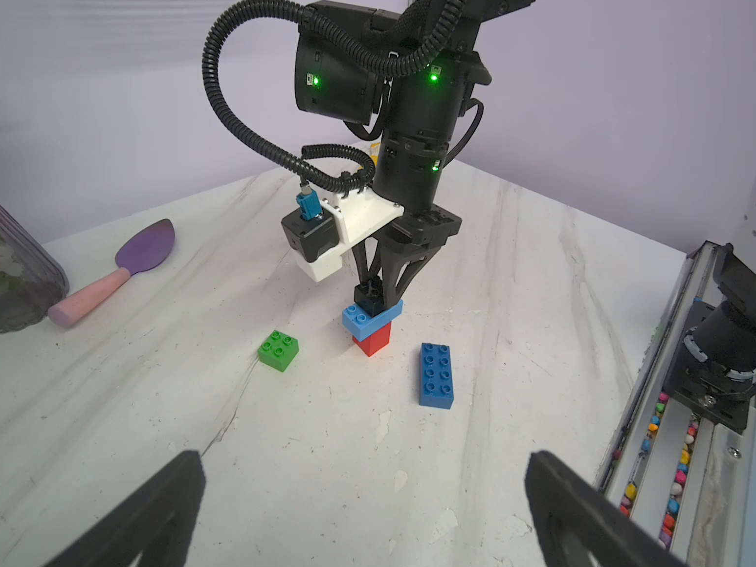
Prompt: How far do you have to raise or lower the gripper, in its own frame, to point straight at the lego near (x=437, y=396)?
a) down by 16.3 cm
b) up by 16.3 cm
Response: a

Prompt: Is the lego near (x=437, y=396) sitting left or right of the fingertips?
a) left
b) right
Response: b

